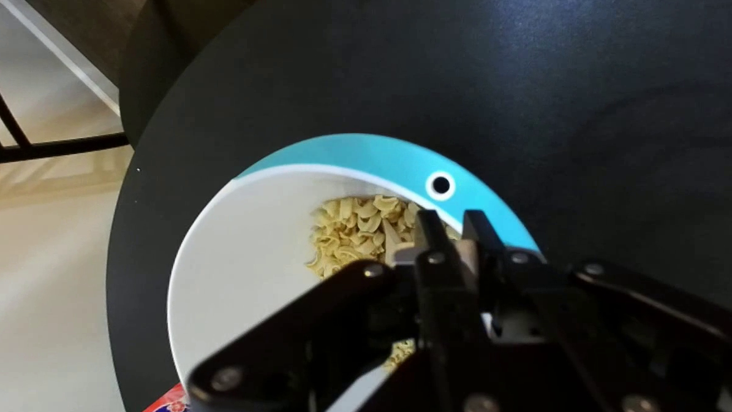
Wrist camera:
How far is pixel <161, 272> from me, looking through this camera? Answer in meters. about 0.582 m
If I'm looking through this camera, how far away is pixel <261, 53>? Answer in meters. about 0.445 m
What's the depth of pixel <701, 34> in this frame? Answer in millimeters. about 302 mm
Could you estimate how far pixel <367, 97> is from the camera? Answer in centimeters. about 41.2 cm
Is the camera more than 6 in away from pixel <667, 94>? yes
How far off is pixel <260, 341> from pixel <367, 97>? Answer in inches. about 13.5 in
